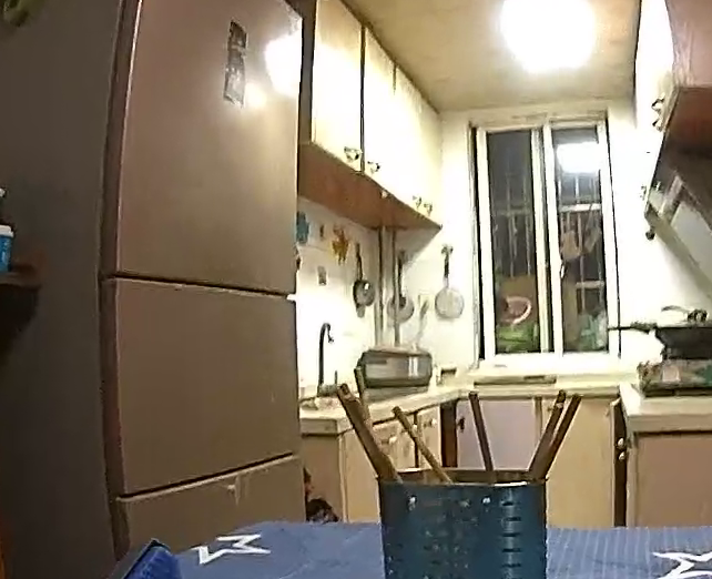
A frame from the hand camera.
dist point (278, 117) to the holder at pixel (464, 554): 116 cm
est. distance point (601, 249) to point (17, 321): 315 cm
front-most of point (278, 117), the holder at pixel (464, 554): The holder at pixel (464, 554)
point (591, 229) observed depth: 362 cm
